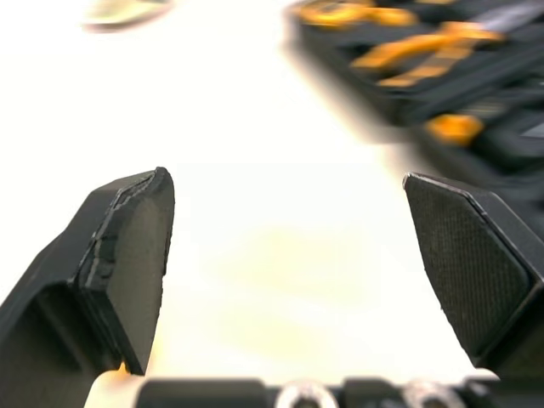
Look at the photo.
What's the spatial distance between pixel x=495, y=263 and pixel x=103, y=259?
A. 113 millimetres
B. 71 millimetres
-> B
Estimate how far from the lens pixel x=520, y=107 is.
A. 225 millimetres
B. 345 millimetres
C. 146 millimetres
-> A
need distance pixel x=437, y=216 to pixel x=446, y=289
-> 18 millimetres
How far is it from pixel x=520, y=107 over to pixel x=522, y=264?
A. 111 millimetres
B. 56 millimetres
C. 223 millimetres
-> C
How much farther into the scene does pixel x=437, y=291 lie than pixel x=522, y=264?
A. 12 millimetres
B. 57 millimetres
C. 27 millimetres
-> C
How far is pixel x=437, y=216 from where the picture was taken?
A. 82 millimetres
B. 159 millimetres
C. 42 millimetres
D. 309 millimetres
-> A
